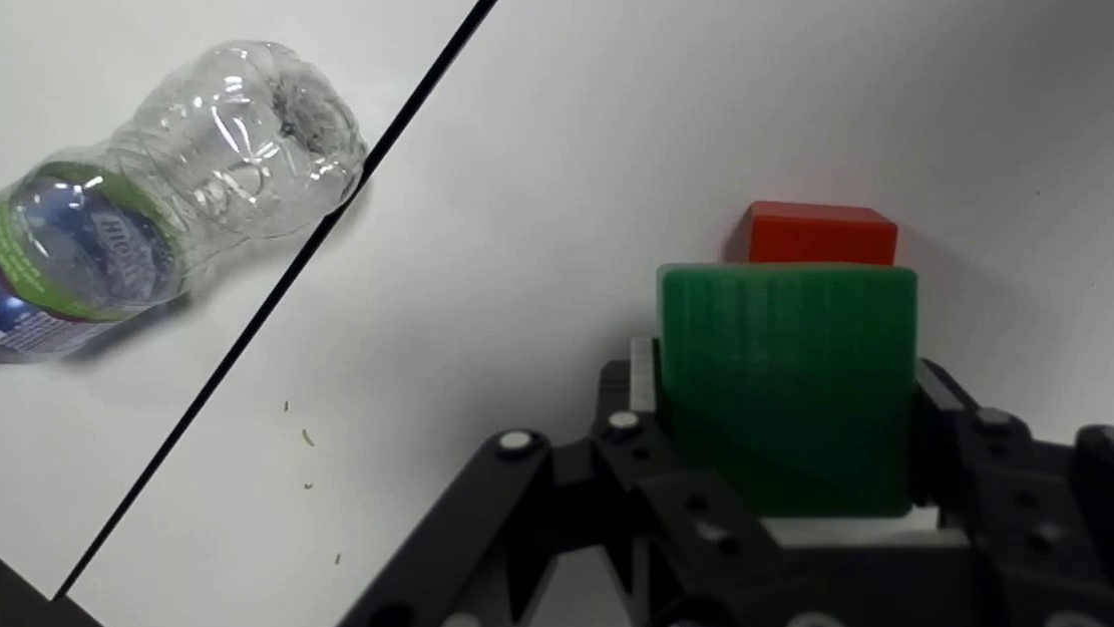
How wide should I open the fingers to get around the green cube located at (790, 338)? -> 51 mm.
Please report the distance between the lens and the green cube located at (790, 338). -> 139 mm.
